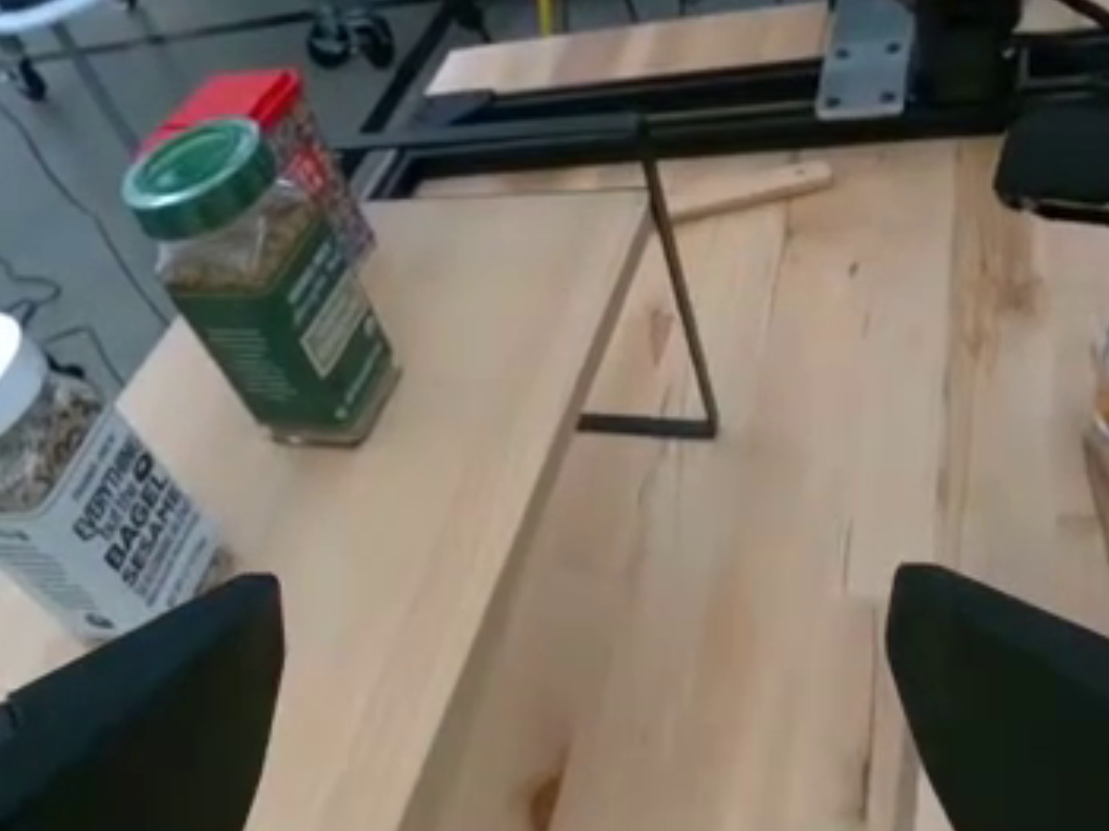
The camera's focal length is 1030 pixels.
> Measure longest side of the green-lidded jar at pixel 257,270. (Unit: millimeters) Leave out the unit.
113
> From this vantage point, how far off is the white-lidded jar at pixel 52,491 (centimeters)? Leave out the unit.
26.7
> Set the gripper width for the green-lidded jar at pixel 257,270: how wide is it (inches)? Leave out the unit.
2.0
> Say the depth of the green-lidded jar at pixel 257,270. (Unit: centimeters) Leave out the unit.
30.4
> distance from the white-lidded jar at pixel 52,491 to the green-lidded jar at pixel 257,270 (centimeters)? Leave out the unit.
8.6
